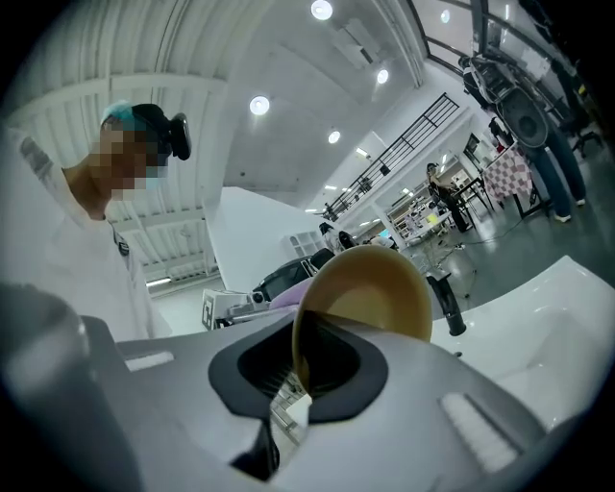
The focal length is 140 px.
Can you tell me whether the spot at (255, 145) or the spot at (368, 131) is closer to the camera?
spot at (255, 145)
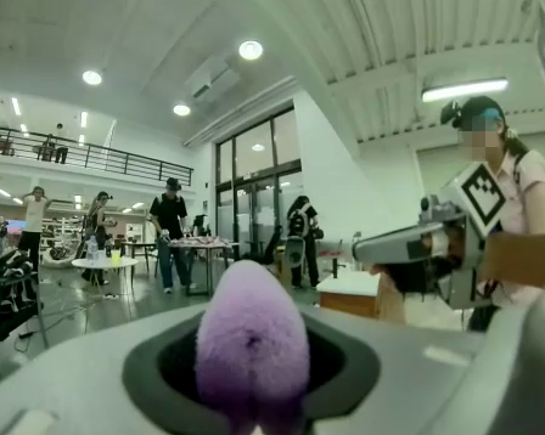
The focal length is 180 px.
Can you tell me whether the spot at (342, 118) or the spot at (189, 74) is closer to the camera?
spot at (342, 118)
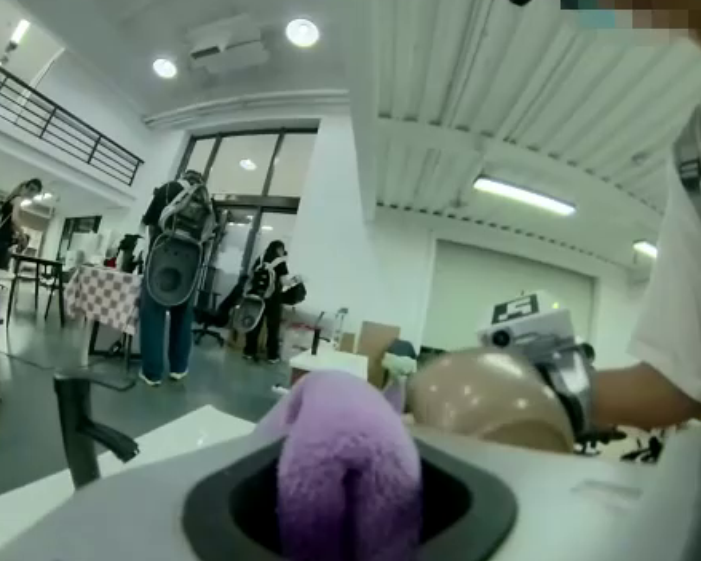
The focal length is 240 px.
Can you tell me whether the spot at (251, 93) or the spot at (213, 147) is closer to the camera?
spot at (251, 93)
